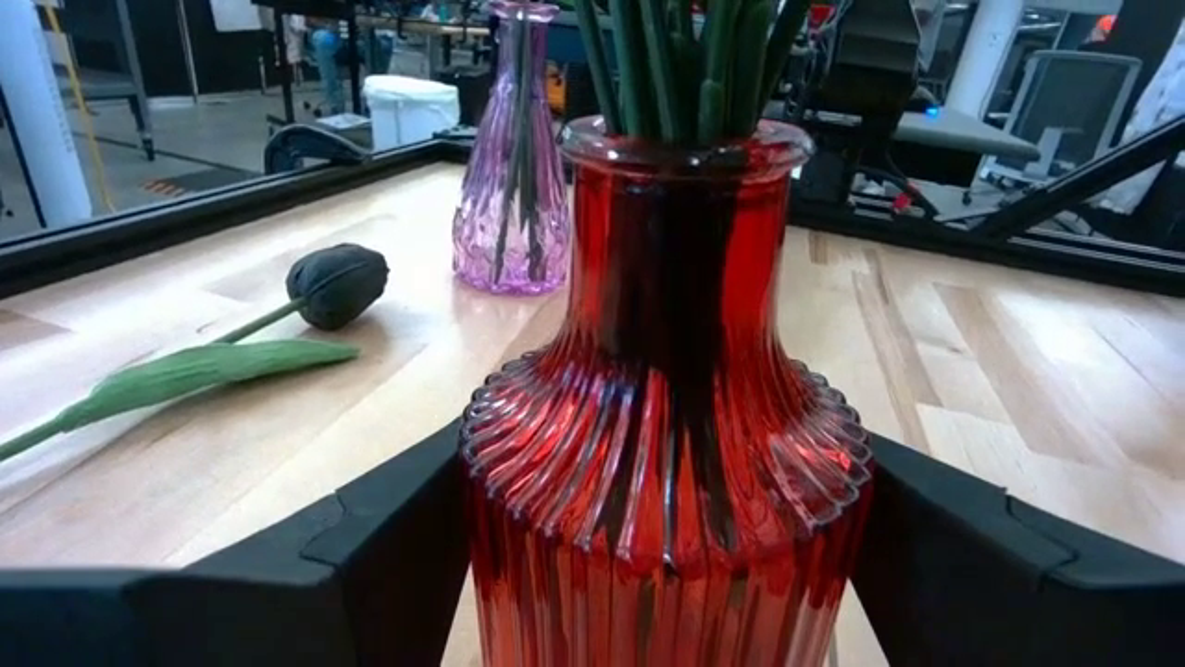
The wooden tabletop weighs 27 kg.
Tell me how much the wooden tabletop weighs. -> 27 kg
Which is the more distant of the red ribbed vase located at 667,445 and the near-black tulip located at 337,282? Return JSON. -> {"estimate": "near-black tulip"}
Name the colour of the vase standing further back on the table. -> The vase further back is a translucent purple.
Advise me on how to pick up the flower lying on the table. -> Grip it gently by the stem so the petals and leaf aren't crushed.
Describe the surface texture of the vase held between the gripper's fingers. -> Its glass is covered in raised vertical ribs that flare out over the shoulder.
